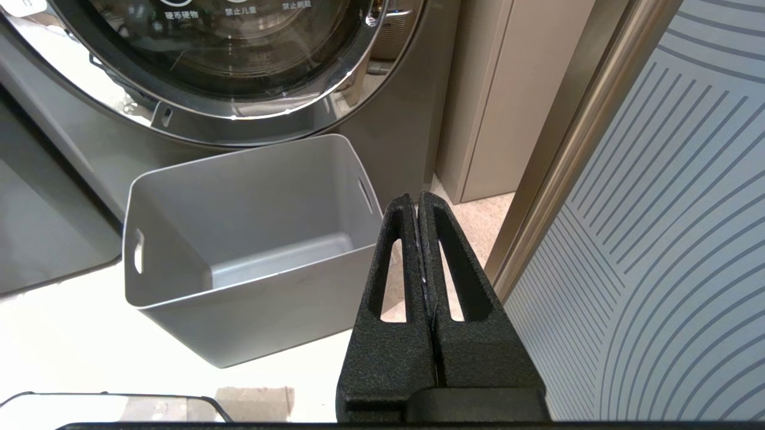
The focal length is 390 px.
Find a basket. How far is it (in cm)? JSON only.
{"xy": [238, 323], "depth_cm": 58.6}
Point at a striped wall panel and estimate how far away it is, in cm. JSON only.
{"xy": [657, 251], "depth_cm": 31.1}
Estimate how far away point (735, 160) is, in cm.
23.8
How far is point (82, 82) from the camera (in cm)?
51.3
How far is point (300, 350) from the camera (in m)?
0.736
